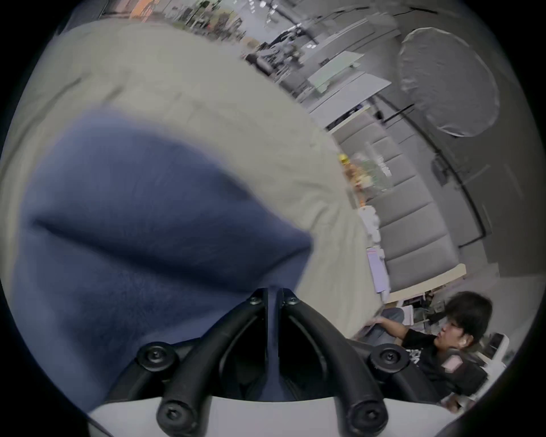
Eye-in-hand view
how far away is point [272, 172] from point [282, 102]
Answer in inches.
Around 19.6 in
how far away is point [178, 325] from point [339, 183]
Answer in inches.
Around 23.5 in
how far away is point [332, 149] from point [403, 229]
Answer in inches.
Around 21.1 in
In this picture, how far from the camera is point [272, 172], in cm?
Around 25.5 cm
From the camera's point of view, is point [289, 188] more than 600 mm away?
No
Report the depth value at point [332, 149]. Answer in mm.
Around 765 mm
